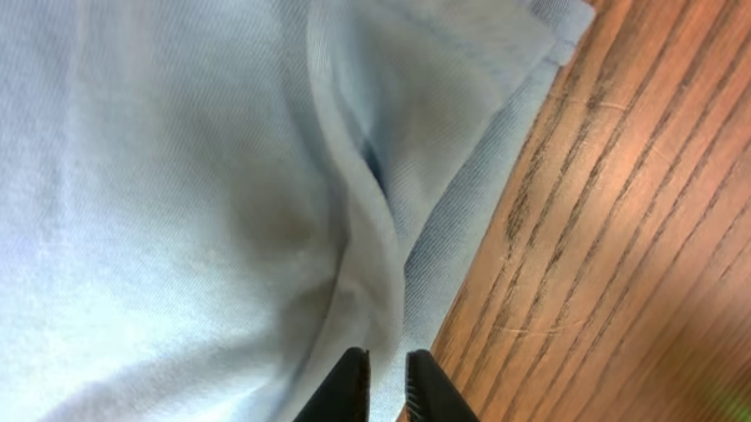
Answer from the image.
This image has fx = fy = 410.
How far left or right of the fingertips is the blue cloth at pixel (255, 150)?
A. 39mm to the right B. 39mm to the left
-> B. 39mm to the left
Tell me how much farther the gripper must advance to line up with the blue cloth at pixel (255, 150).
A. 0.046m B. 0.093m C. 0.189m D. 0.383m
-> A. 0.046m
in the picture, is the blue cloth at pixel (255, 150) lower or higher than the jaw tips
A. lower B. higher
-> B. higher
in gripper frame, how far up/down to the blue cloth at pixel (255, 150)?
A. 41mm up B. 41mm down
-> A. 41mm up
